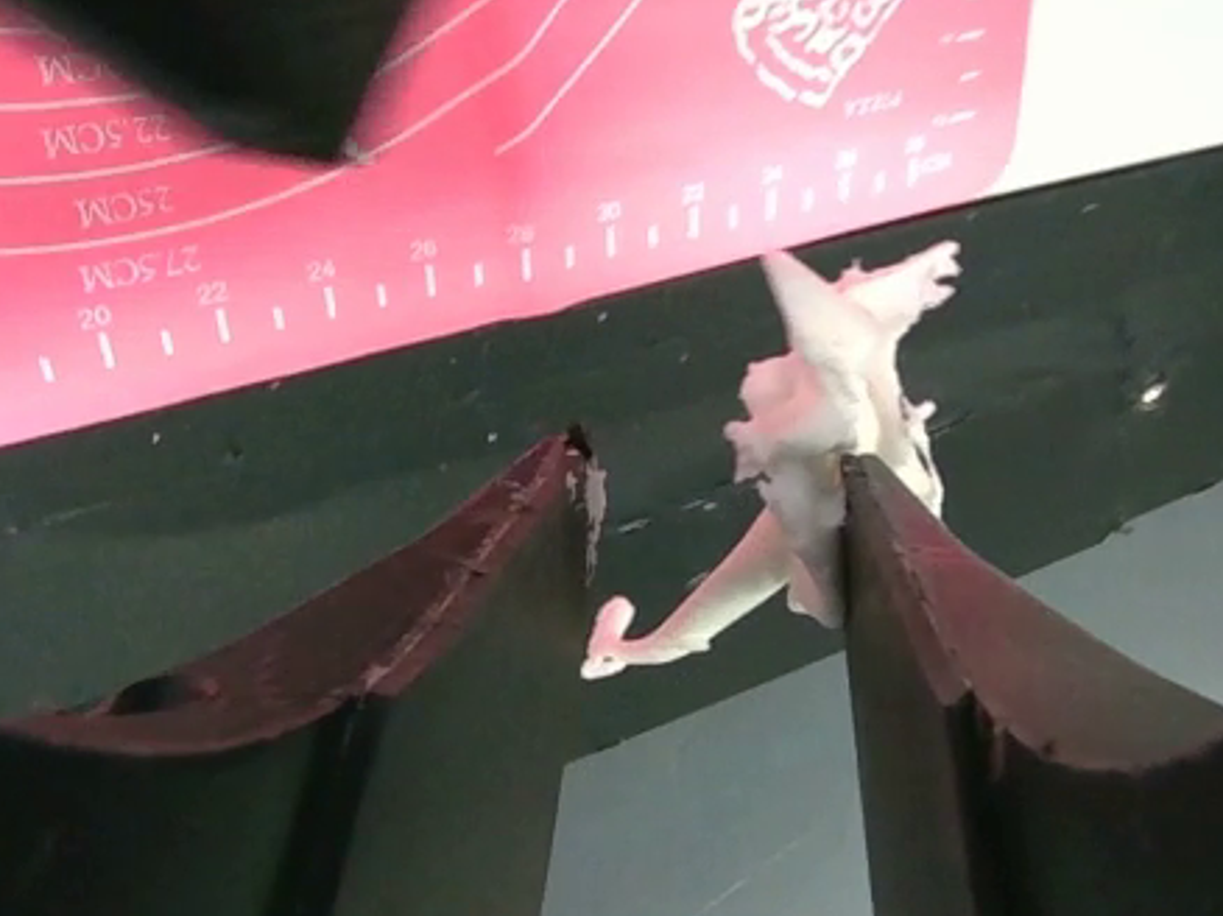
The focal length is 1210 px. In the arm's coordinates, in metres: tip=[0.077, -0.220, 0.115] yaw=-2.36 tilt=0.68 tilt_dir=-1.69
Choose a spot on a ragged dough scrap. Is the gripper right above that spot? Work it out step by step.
Ragged dough scrap: at (830, 406)
Going straight down, the gripper lands at: (431, 201)
Gap right in the image ≈ 0.013 m
Gap up in the image ≈ 0.009 m, after correcting for the viewing angle (in raw pixels, the point is below the landing spot)
Image right, in the arm's axes = (cos(yaw), sin(yaw)) = (cos(-2.36), sin(-2.36)) = (-0.710, -0.704)
Image up, in the arm's axes = (-sin(yaw), cos(yaw)) = (0.704, -0.710)
Move = gap right · image right + gap up · image up = 0.013 · (-0.710, -0.704) + 0.009 · (0.704, -0.710) = (-0.003, -0.016) m
Goal = tip + move = (0.077, -0.220) + (-0.003, -0.016) = (0.074, -0.236) m
Distance to move = √((-0.003)² + (-0.016)²) = 0.016 m
Lined up (within 0.02 m)? 0.016 < 0.02, so yes
